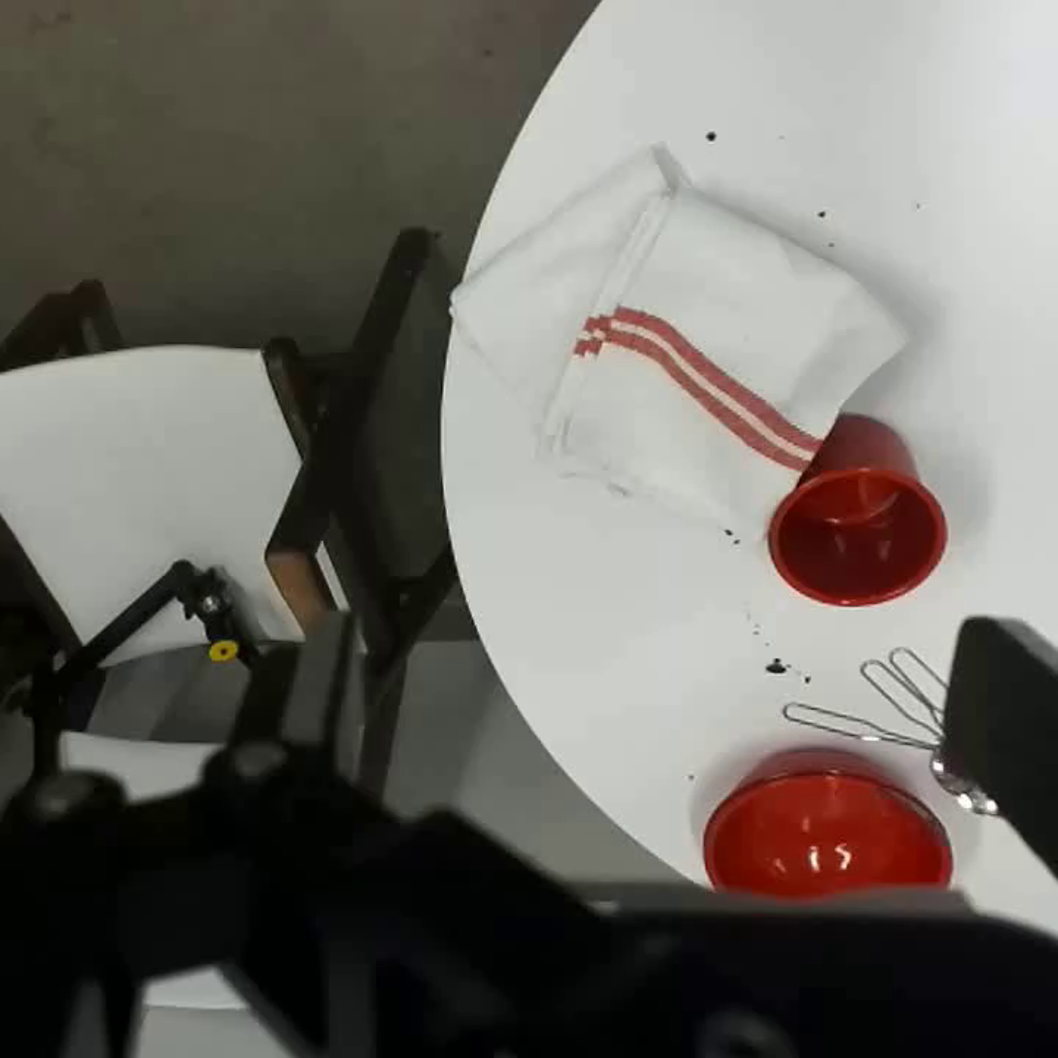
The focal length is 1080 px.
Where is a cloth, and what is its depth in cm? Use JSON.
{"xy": [698, 337], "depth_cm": 59.6}
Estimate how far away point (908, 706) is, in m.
0.75
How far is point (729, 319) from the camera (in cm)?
58.3
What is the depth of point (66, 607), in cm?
142.2
